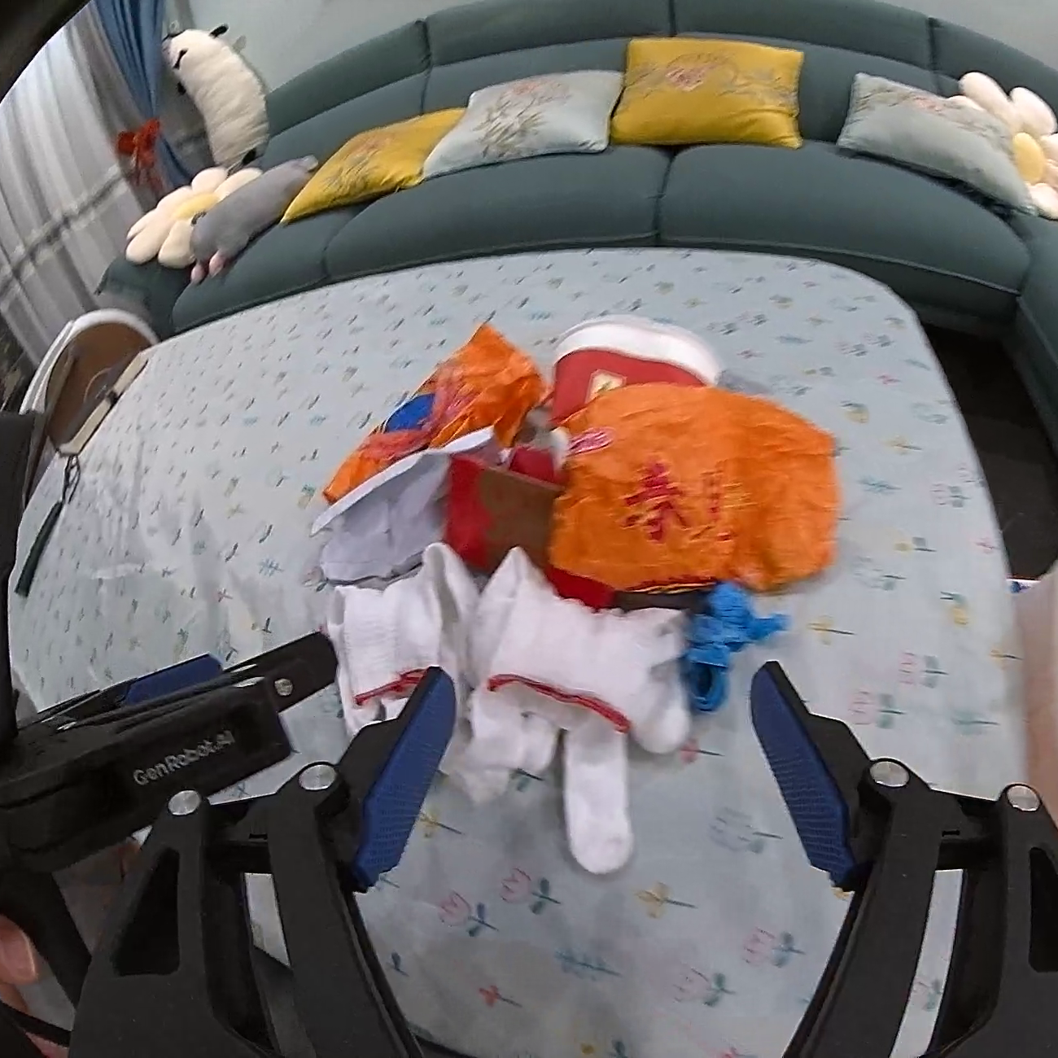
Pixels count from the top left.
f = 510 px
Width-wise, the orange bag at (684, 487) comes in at 0.083 meters.
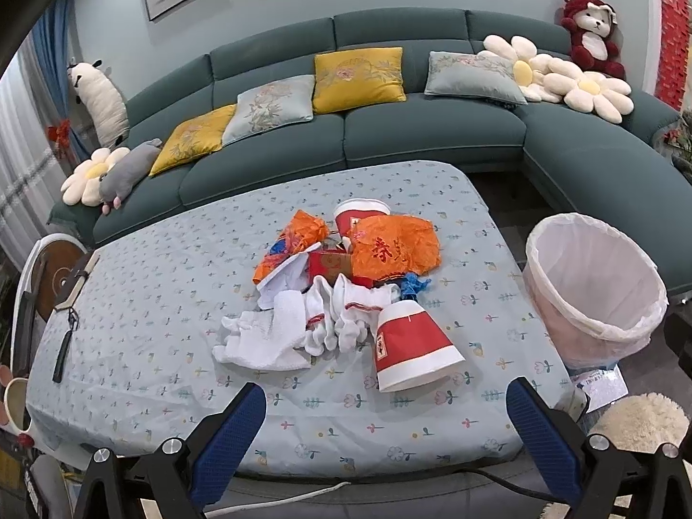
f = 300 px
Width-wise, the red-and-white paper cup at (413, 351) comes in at 0.077 meters.
